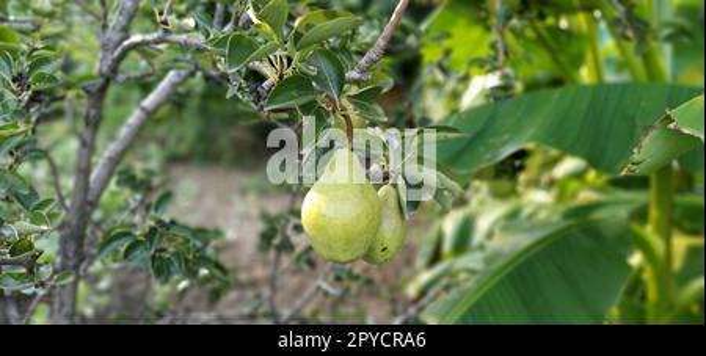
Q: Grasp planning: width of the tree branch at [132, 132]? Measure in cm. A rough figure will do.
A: About 2 cm across.
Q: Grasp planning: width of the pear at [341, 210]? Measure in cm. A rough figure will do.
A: About 7 cm across.
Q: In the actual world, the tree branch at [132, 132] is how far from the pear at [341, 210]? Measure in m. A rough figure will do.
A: It comes to 0.54 m.
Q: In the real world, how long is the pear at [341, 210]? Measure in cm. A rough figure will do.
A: It's 10 cm long.
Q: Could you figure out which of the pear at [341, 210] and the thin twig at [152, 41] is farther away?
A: I think the thin twig.
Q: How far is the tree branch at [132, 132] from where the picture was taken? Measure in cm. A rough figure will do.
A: Its depth is about 159 cm.
